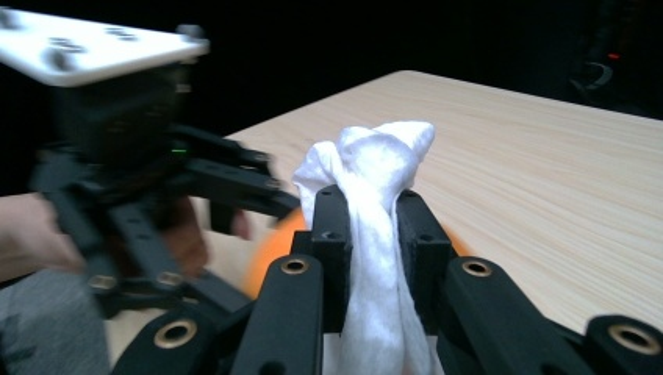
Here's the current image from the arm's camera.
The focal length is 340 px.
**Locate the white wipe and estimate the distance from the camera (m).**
(376, 194), 0.09 m

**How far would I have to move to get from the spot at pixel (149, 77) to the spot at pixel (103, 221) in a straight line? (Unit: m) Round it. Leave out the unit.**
0.07

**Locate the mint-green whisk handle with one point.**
can't see any mint-green whisk handle

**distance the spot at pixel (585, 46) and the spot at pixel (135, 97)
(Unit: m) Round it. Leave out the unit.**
1.81

